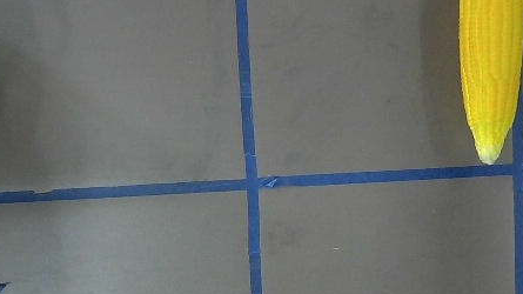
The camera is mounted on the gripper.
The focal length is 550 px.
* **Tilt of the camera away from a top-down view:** 5 degrees
